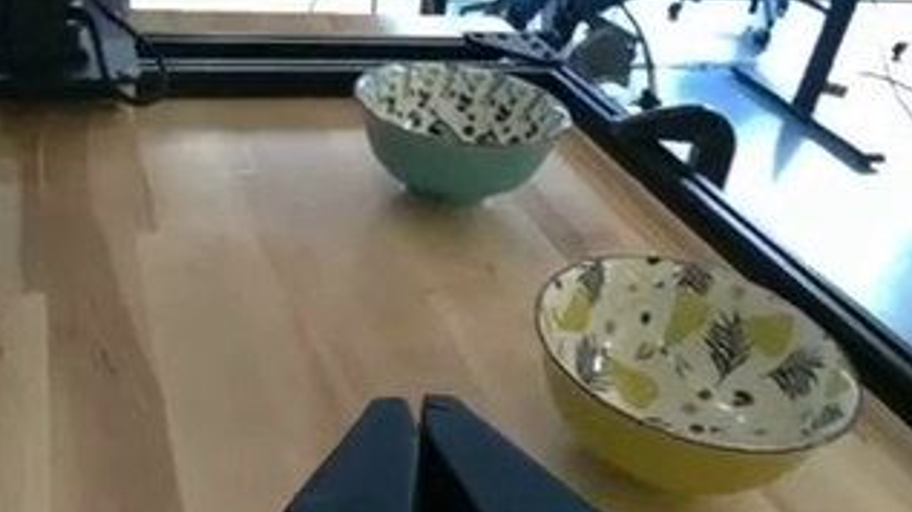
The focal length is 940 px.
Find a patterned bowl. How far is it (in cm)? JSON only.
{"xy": [703, 386], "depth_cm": 39.4}
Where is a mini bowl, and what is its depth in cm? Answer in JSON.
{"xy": [427, 96], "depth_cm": 57.7}
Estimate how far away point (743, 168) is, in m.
2.75
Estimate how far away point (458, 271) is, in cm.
48.2
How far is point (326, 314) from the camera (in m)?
0.44
